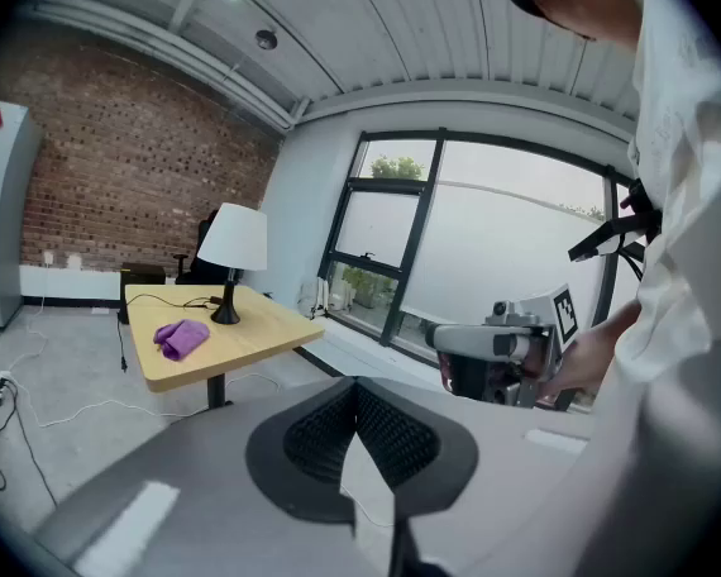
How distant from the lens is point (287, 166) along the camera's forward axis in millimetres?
2087

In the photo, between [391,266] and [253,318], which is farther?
[391,266]

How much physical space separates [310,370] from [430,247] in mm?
1544

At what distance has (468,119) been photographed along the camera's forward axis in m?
1.260

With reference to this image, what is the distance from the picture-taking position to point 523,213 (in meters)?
1.255

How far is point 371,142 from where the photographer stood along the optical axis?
6.248 ft

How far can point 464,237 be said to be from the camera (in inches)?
58.19

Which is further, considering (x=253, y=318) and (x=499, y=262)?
(x=499, y=262)

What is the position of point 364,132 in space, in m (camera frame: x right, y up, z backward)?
(0.070, 1.865, -1.880)

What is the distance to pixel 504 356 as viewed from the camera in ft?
0.515

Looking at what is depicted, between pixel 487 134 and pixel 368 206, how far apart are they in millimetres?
1414

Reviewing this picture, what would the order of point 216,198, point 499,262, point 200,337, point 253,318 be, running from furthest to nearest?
1. point 216,198
2. point 499,262
3. point 253,318
4. point 200,337

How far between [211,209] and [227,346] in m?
2.163

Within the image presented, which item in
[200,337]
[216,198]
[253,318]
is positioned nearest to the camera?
[200,337]

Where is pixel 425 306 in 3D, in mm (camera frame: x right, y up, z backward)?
(570, -162, -1625)

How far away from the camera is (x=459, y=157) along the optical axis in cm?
146.9

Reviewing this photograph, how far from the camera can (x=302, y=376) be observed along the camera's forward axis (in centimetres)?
151.5

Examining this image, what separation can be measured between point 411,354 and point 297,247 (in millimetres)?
1537

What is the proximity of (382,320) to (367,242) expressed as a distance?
79.9 centimetres

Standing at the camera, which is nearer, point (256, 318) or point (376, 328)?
point (256, 318)

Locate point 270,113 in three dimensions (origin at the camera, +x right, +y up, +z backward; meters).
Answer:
(-1.029, 2.031, -1.574)

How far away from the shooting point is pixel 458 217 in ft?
4.918

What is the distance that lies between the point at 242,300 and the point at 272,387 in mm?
847
